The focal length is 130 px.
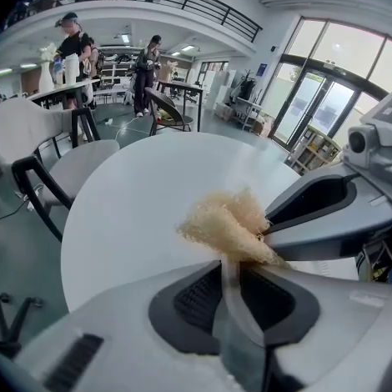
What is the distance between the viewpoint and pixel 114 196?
0.443 feet

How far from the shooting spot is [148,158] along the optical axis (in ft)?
0.629

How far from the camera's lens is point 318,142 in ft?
4.385

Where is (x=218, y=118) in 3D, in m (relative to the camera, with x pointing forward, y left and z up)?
(3.425, -0.566, 2.351)

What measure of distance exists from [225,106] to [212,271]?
4.313m

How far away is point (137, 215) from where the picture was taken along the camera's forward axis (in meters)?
0.127

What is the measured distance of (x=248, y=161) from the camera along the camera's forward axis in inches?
10.51

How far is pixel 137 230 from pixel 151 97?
1.315 meters

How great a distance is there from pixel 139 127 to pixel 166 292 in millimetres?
2503

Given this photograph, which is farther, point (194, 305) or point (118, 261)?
point (118, 261)

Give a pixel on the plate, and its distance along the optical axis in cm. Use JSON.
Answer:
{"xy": [230, 282], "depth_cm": 10.4}

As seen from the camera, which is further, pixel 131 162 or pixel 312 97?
pixel 312 97

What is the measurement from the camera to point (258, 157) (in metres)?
0.301

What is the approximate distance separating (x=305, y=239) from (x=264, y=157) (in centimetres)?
31.3

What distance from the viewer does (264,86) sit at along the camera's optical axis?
2.847 m

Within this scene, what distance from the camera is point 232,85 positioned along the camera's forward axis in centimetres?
323.6

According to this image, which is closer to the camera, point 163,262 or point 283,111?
point 163,262

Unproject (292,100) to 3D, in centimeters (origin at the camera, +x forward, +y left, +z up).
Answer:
(246.5, -259.7, 289.0)
